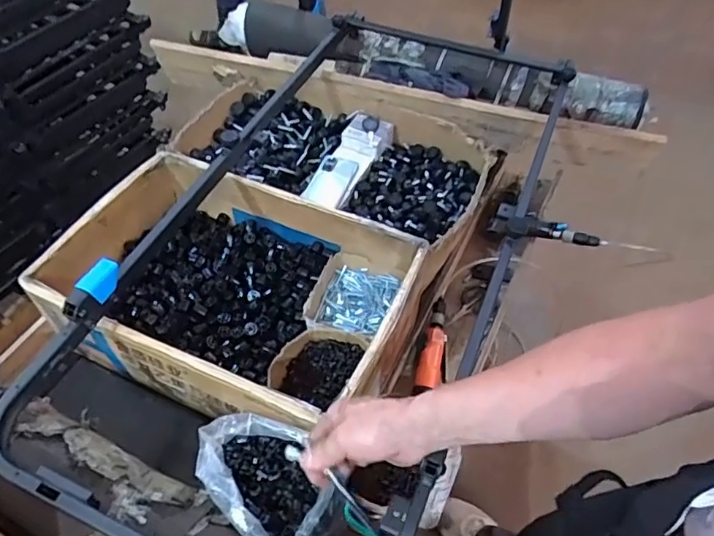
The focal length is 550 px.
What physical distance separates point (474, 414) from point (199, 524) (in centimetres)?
32.9

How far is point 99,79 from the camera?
2074mm

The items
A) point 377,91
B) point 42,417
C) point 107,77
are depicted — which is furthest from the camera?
point 107,77

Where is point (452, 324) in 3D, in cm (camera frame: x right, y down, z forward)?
(17.9, 10.5, 103.0)

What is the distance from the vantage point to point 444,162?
3.855ft

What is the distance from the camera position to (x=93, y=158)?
212.7cm

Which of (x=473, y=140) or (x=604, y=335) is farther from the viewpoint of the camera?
(x=473, y=140)

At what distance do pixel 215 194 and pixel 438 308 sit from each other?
46.6 centimetres

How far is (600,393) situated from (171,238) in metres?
0.821

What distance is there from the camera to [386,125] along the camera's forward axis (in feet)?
3.915

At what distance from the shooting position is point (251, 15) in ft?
4.423

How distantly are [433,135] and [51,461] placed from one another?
35.42 inches

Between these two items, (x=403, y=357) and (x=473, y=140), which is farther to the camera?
(x=473, y=140)

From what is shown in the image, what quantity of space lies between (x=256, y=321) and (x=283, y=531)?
373 mm

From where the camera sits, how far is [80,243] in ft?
2.909

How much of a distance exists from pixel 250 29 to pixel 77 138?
1.354 meters

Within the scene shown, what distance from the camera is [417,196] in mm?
1119

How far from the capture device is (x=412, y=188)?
3.725 feet

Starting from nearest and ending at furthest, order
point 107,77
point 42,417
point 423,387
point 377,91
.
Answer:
point 42,417 < point 423,387 < point 377,91 < point 107,77

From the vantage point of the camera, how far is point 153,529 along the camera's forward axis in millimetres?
578

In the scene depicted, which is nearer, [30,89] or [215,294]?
[215,294]

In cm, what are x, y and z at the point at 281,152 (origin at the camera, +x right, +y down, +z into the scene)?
(-16.5, -25.4, 121.3)

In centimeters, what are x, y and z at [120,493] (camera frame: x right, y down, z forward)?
(-26.3, 25.1, 60.9)
